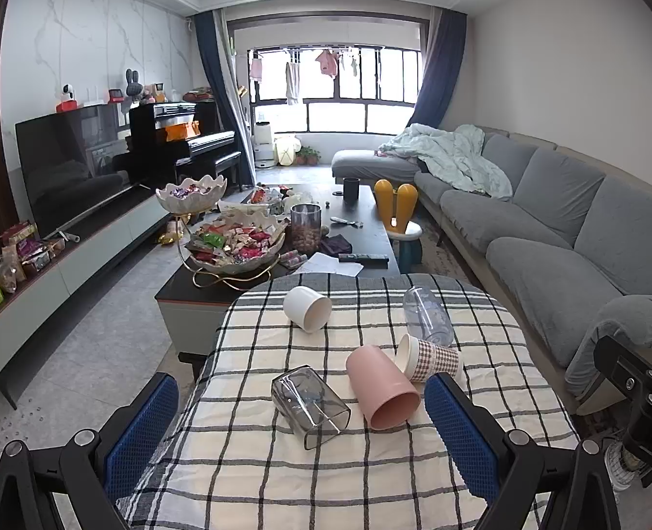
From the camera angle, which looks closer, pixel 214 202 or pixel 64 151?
pixel 214 202

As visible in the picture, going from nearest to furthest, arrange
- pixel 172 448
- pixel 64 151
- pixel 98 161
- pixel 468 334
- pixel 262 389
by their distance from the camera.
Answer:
pixel 172 448
pixel 262 389
pixel 468 334
pixel 64 151
pixel 98 161

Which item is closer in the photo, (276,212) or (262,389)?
(262,389)

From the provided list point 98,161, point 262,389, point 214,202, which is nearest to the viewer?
point 262,389

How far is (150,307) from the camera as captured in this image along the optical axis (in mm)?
1343

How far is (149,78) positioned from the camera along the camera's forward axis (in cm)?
203.0

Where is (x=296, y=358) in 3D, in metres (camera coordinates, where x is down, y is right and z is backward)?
(0.147, -0.046, -0.451)

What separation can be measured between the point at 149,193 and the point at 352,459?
2.24 m

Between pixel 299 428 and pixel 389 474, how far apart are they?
0.410ft

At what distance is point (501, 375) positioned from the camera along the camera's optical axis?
0.41 metres

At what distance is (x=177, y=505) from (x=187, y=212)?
0.63 m

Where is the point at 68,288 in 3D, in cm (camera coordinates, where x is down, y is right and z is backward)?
(8.7, -129.7, -109.2)

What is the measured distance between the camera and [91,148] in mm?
1460

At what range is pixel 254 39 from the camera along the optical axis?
322.3 cm

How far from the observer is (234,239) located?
0.82 m

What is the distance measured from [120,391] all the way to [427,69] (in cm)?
379.1

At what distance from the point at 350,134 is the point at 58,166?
4.18 meters

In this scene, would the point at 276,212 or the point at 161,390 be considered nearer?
the point at 161,390

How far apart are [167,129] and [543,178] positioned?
2.80 m

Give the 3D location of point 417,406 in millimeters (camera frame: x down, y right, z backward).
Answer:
(178, 121, -339)

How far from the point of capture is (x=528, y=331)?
86.5 centimetres

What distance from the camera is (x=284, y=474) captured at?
280 millimetres

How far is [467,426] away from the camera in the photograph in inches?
2.89
